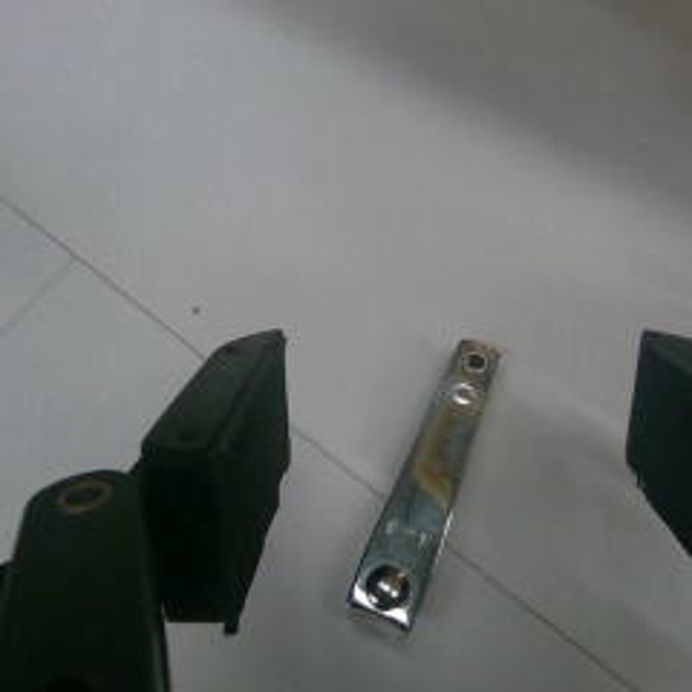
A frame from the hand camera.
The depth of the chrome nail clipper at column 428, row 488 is 11.5 centimetres.
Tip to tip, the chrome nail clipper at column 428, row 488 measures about 5.5 centimetres.
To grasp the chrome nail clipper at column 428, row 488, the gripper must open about 1.1 centimetres.
